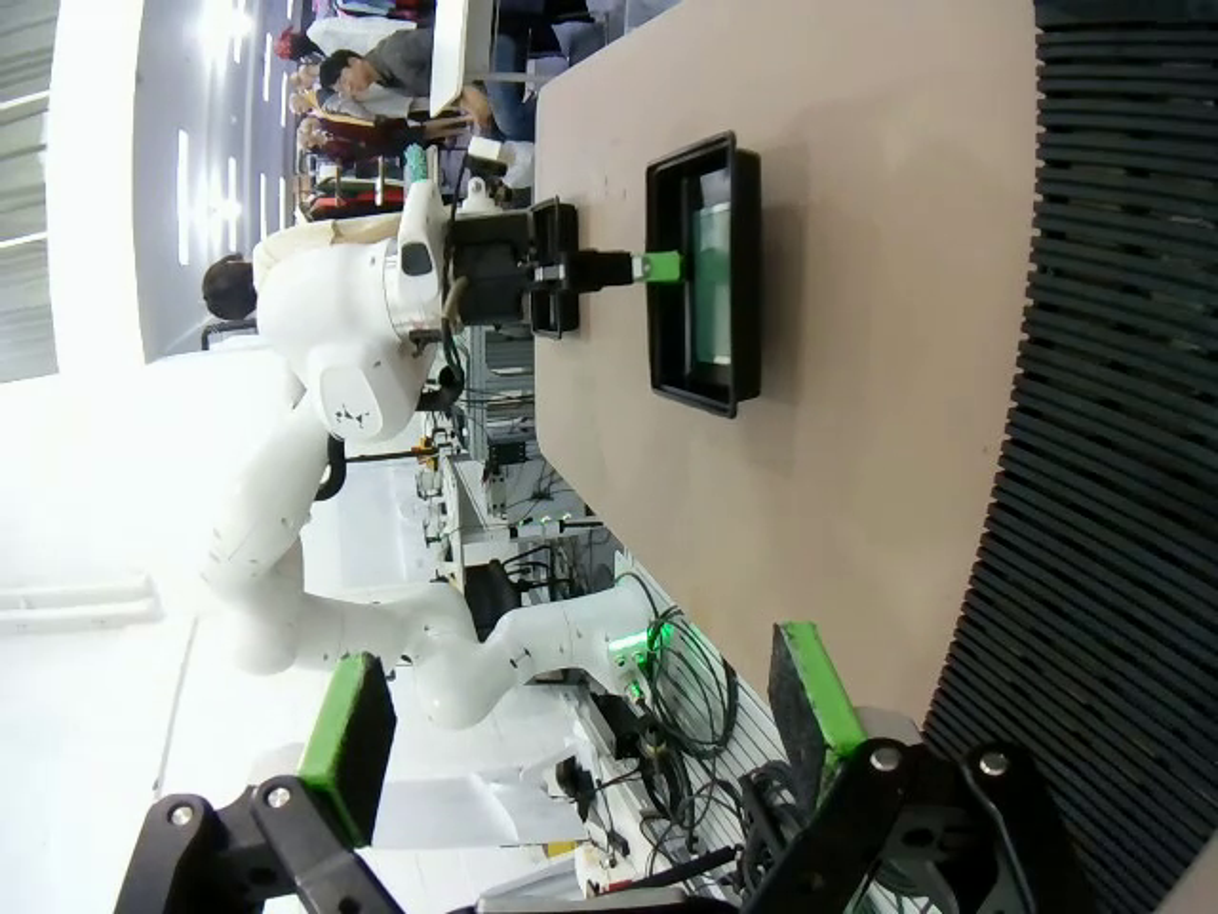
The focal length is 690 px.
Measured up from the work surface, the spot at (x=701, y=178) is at 2.5 centimetres.
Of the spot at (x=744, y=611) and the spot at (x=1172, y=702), the spot at (x=1172, y=702) is higher.
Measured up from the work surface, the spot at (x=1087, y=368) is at 2.3 centimetres.
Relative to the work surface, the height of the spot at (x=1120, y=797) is 2.5 centimetres.
